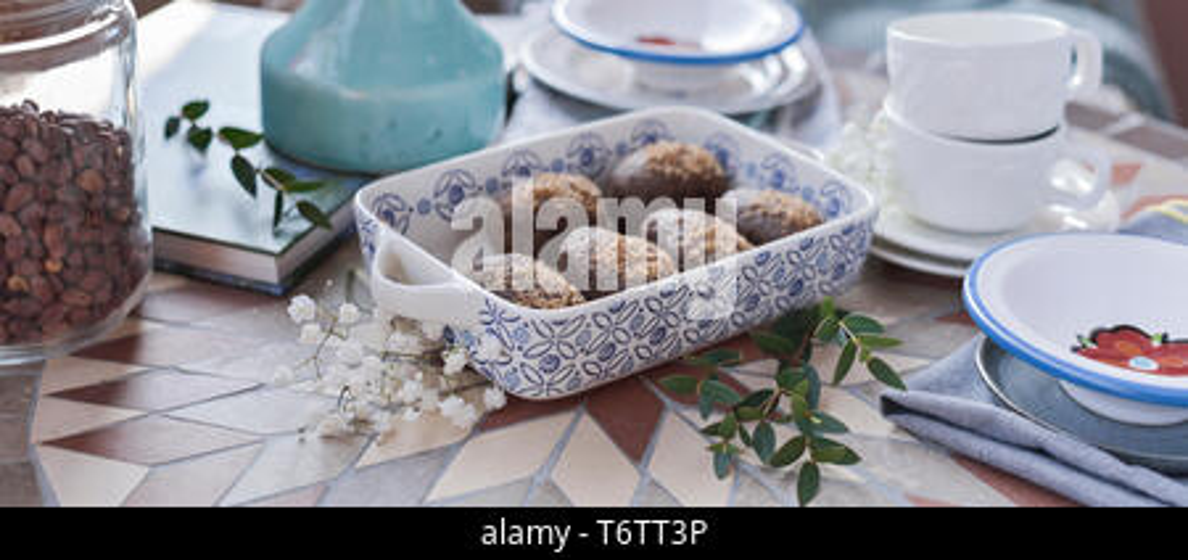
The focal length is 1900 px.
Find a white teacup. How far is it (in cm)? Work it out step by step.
Location: (988, 178)
Endpoints: (896, 173), (1107, 183)
Size in pixels = √((1107 − 896)² + (183 − 173)²) = 211 px
Real size ≈ 10.8 cm
Distance from the camera = focal length × real size / size in pixels = 1900 × 10.8 / 211 = 97.3 cm
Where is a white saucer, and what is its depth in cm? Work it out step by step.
Location: (632, 93)
Endpoints: (524, 64), (811, 91)
Size in pixels = √((811 − 524)² + (91 − 64)²) = 288 px
Real size ≈ 18.2 cm
Distance from the camera = focal length × real size / size in pixels = 1900 × 18.2 / 288 = 120.1 cm
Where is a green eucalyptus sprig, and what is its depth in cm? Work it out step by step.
Location: (788, 394)
Endpoints: (708, 450), (883, 328)
Size in pixels = √((883 − 708)² + (450 − 328)²) = 213 px
Real size ≈ 9.5 cm
Distance from the camera = focal length × real size / size in pixels = 1900 × 9.5 / 213 = 84.7 cm
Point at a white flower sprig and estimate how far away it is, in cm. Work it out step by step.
Location: (386, 371)
Endpoints: (278, 368), (505, 397)
Size in pixels = √((505 − 278)² + (397 − 368)²) = 229 px
Real size ≈ 10.4 cm
Distance from the camera = focal length × real size / size in pixels = 1900 × 10.4 / 229 = 86.3 cm
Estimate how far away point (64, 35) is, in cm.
84.9
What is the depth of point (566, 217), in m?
0.921
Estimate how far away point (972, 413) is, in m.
0.826
